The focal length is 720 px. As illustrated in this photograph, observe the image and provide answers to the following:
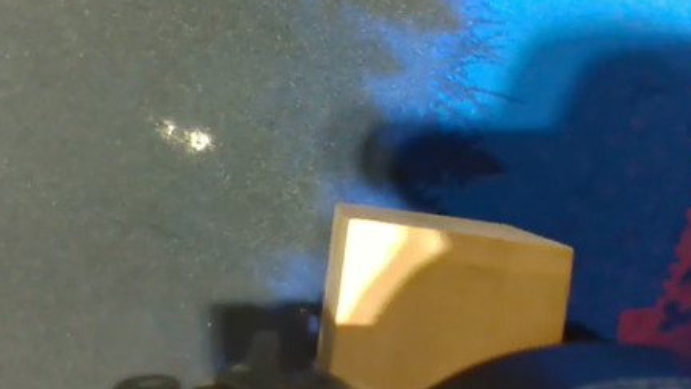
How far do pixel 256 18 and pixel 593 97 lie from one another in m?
0.116

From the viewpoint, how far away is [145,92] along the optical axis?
235 millimetres

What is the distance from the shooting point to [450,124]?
0.802 ft

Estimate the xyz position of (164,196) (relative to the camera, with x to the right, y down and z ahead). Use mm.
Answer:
(-61, 1, 237)

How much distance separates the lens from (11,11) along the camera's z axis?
0.229m

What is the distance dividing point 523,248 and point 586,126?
78 mm

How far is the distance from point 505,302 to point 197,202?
0.347 ft

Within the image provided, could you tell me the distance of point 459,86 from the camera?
24.4 centimetres

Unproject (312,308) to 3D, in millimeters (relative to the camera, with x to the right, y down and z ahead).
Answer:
(-11, 39, 244)

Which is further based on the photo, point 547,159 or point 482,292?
point 547,159

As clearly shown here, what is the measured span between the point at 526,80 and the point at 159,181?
128 millimetres

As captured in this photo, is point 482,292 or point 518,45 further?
point 518,45

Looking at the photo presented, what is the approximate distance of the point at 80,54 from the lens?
23.2cm

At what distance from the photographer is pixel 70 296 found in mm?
237

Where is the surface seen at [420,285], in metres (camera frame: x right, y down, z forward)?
(0.019, 0.023, 0.188)

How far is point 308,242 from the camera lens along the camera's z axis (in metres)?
0.243

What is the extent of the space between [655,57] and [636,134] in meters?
0.026

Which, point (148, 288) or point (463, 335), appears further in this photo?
point (148, 288)

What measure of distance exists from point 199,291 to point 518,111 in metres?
0.123

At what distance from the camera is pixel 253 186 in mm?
240

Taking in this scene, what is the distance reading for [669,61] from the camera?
0.819ft
